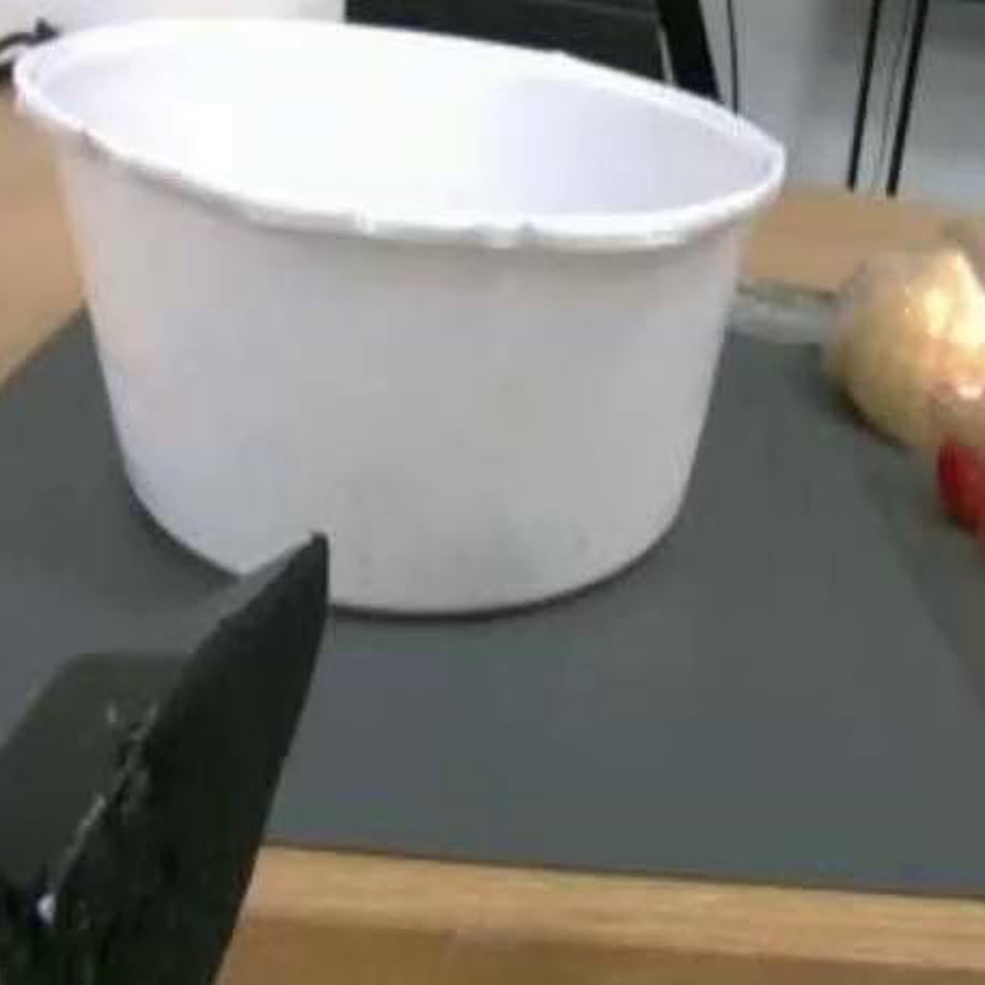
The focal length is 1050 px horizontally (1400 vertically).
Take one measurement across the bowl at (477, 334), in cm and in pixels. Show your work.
Actual size ≈ 17.7 cm
Opposite edges: (83, 277), (717, 369)
Size in pixels = √((717 - 83)² + (369 - 277)²) = 641 px
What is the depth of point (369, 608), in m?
0.291
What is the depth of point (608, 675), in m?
0.292
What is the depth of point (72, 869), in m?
0.077
